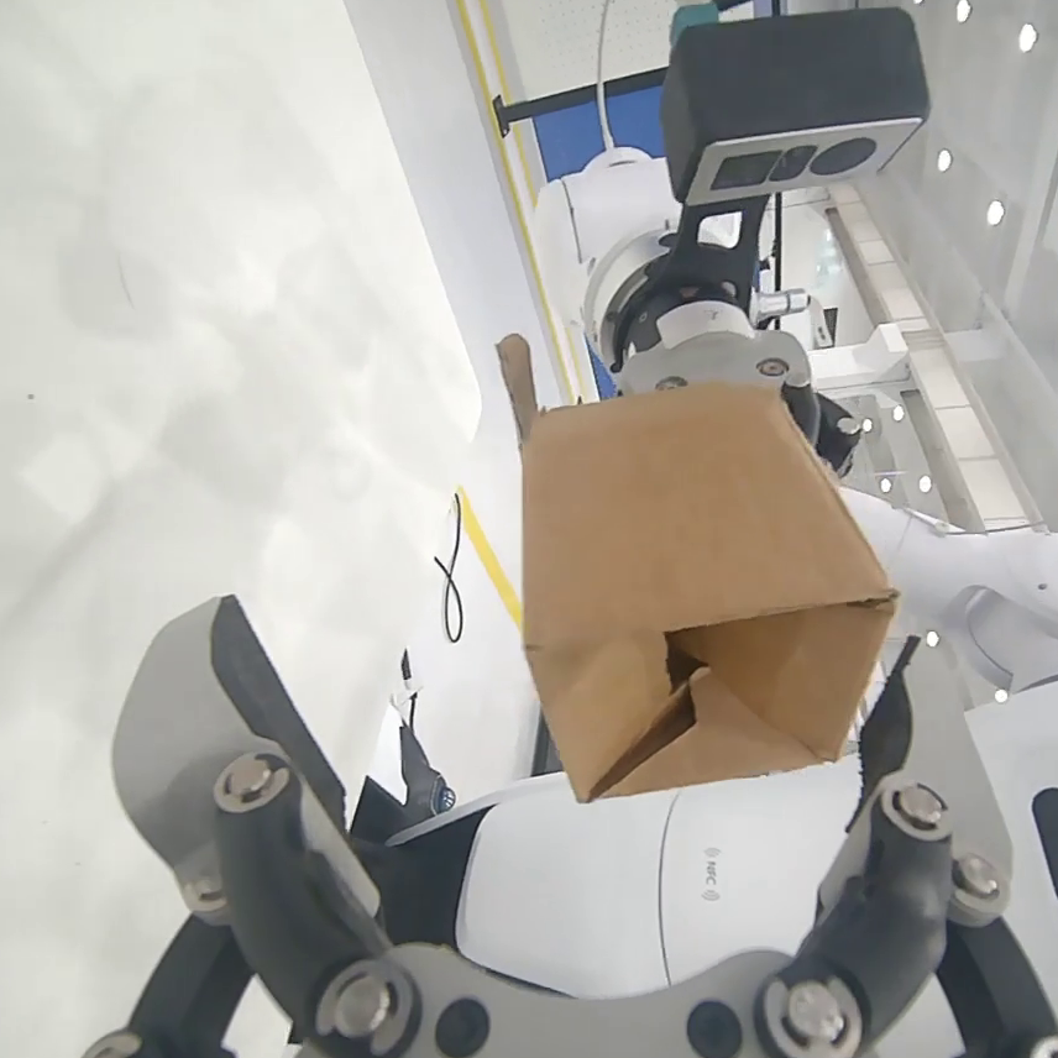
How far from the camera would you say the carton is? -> 135 millimetres
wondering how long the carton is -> 120 millimetres
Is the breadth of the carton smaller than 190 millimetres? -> yep
